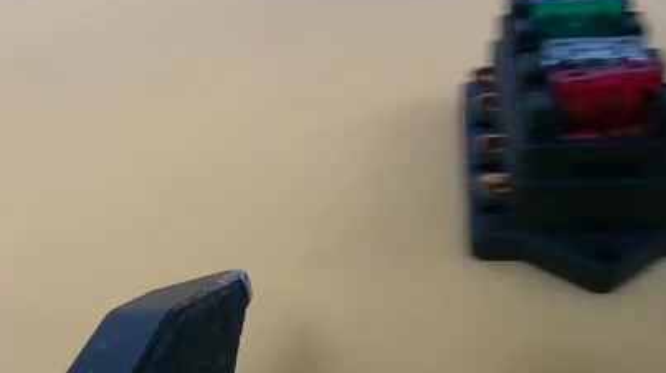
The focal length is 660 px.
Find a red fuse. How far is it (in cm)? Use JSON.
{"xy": [602, 101], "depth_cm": 12.2}
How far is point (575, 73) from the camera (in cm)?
12.1
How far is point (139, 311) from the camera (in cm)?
7.4
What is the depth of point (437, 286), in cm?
13.1
